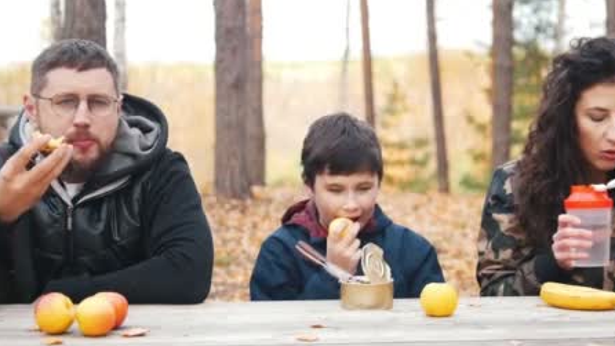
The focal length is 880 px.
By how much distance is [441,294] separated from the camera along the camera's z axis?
2474mm

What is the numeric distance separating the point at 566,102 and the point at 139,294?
165 centimetres

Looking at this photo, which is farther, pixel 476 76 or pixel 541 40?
pixel 476 76

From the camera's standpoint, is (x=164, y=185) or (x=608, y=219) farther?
(x=164, y=185)

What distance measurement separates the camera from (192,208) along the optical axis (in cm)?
308

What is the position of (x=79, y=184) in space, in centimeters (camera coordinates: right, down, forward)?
(-80, 4, 312)

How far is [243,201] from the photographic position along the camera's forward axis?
12909mm

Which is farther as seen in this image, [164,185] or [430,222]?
[430,222]

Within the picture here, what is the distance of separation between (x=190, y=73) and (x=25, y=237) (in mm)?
25963

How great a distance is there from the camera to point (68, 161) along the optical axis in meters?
2.75

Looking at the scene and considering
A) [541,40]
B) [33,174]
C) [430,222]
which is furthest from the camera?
[541,40]

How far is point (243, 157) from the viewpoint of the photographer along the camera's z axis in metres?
13.0

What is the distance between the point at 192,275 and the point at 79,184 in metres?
0.58

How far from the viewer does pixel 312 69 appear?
32.5 meters

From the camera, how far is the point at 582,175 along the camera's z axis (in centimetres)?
325

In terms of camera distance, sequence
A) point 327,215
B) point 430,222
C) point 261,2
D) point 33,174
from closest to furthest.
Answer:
point 33,174 < point 327,215 < point 430,222 < point 261,2

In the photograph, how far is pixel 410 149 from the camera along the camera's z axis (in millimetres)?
24658

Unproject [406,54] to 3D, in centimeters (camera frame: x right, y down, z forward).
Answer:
(342, -412, 3061)

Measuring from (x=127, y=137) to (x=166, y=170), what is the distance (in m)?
0.18

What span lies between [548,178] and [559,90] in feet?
1.08

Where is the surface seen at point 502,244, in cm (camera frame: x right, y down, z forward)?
(70, 26, 313)

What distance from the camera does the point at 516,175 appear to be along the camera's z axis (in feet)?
10.8

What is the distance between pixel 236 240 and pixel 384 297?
7.74 meters
